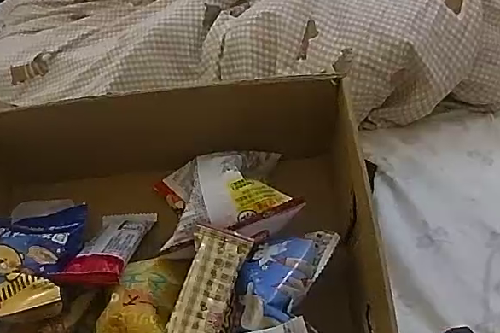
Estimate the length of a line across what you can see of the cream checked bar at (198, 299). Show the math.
Real size ≈ 3.1 cm
Opposite edges: (179, 293), (229, 311)
Apparent size = √((229 - 179)² + (311 - 293)²) = 53 px
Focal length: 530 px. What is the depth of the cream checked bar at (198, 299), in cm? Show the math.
Depth = focal length × real size / apparent size = 530 × 3.1 / 53 = 31.0 cm
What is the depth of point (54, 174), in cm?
42.2
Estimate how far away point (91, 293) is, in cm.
34.2
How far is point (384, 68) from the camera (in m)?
0.507
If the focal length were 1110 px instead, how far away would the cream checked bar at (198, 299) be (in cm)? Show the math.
Depth = focal length × real size / apparent size = 1110 × 3.1 / 53 = 64.9 cm
